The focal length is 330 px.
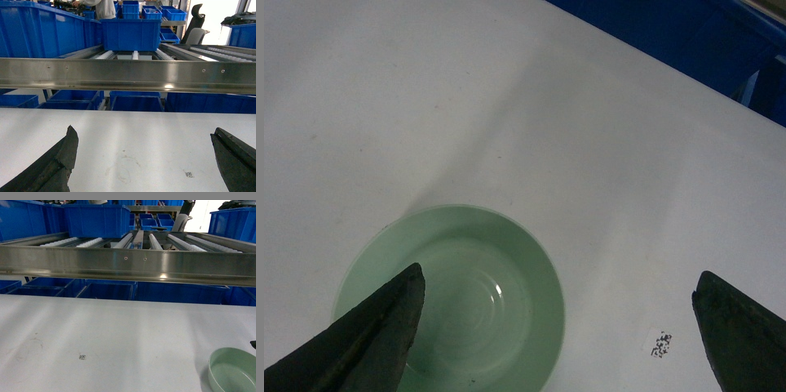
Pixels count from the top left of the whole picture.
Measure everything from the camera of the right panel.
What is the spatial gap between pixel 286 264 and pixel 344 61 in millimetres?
149

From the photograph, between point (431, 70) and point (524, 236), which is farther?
point (431, 70)

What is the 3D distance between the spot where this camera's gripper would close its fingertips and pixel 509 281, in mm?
123

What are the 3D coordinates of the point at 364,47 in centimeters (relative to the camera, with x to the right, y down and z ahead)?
(-12.8, -11.9, 24.7)

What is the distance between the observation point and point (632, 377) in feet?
0.698

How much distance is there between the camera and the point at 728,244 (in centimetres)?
25.6

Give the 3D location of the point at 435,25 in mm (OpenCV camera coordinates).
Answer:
(-78, -144, 264)

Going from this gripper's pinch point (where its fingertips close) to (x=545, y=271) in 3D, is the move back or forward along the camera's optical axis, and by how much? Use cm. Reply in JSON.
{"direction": "forward", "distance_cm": 9.7}

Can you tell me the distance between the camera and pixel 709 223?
260 millimetres

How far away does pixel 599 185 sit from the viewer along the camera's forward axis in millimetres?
253

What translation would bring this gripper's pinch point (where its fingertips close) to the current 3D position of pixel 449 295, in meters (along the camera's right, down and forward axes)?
(-0.062, 0.037, 0.109)

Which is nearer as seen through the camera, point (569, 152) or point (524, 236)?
point (524, 236)

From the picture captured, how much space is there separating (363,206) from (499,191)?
3.60 inches

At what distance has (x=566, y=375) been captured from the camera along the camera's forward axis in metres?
0.207

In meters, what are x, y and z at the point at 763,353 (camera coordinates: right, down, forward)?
(0.052, 0.034, 0.074)

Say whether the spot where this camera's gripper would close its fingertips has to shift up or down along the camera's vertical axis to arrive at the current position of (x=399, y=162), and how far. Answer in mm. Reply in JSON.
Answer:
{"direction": "up", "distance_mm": 51}

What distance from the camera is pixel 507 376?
19.9 cm

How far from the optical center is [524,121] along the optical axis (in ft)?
0.840

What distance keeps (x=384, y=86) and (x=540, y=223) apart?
0.153 m

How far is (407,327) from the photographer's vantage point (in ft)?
0.288

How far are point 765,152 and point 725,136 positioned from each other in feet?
0.130

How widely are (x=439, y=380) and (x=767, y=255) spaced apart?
0.261 m

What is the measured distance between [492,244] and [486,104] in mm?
111

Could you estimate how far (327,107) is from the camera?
0.749 feet
